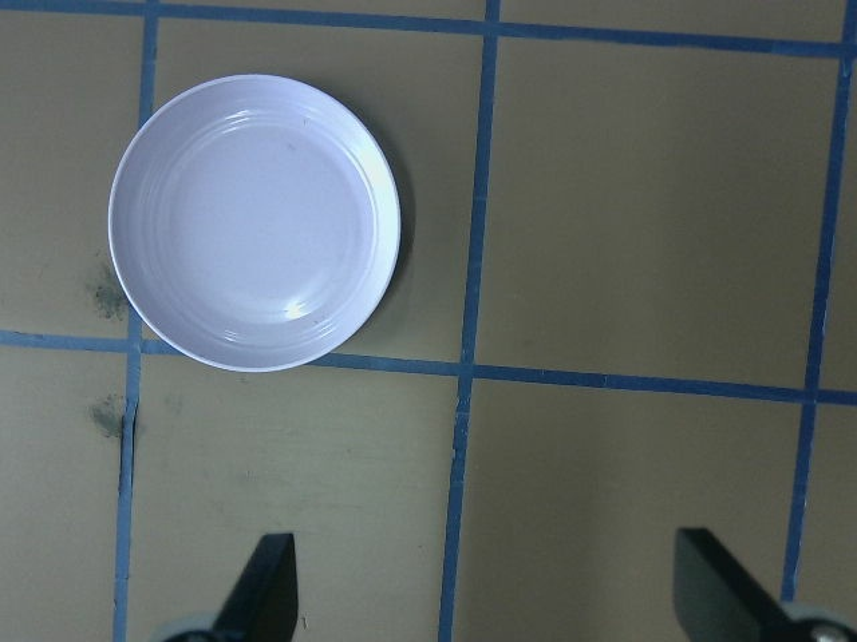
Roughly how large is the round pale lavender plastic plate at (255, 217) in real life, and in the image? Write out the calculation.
True span ≈ 19.6 cm
Edges: (254, 75), (254, 369)
Span in pixels = 369 - 75 = 294 px
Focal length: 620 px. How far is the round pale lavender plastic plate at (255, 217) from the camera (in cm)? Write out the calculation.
Distance from the camera = focal length × true span / span in pixels = 620 × 19.6 / 294 = 41.3 cm
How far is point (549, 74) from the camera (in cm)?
42.6
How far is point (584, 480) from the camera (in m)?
0.438
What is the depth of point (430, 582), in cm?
44.6
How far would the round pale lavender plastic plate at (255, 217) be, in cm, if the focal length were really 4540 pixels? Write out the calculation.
Distance from the camera = focal length × true span / span in pixels = 4540 × 19.6 / 294 = 302.7 cm
